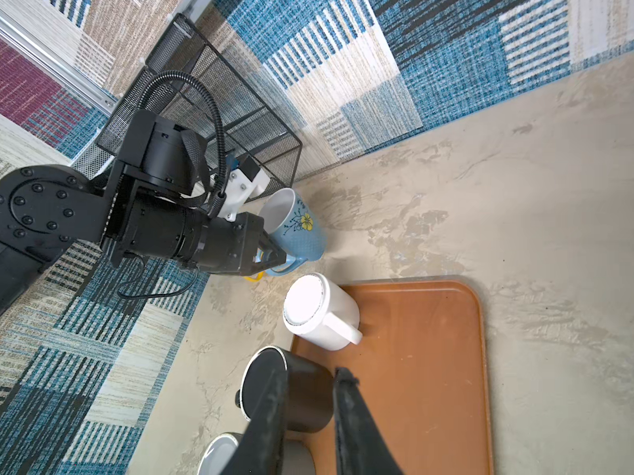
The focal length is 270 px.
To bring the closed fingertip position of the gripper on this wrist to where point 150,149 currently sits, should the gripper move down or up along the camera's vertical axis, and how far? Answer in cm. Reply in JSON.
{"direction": "up", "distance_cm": 12.5}

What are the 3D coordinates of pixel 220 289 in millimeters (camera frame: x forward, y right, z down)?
(689, -250, 127)

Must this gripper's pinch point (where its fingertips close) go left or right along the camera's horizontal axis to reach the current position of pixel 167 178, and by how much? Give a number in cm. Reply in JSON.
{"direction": "left", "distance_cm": 13.7}

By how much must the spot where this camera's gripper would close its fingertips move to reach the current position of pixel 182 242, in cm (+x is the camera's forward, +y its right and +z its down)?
(17.8, -13.6, -4.5)

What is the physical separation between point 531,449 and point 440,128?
1.428 ft

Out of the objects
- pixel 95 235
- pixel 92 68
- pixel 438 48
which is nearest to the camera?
pixel 95 235

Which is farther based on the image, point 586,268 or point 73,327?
point 73,327

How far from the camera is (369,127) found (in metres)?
0.561

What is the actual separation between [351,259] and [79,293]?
620 mm

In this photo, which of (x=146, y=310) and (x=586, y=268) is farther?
(x=146, y=310)

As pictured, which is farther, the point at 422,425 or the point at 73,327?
the point at 73,327

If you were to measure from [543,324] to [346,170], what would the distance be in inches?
16.87

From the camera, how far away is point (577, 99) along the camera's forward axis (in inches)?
13.94

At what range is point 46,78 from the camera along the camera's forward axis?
594 mm

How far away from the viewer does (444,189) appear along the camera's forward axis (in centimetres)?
41.5

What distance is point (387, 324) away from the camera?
361 mm

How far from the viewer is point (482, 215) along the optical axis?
1.172 feet

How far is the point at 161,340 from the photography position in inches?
27.88

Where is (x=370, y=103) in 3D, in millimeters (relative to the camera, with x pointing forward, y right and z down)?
(519, 103, -245)

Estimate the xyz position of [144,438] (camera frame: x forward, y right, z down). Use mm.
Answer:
(579, -378, 411)

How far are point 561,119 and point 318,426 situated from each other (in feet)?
1.596

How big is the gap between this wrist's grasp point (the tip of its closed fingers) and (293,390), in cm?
23.4

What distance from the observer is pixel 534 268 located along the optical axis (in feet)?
0.965

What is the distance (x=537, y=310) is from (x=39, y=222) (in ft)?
1.467

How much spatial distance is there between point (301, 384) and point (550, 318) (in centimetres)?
26.4

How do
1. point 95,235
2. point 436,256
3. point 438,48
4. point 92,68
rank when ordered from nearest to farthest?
point 95,235, point 436,256, point 438,48, point 92,68

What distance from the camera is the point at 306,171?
708 mm
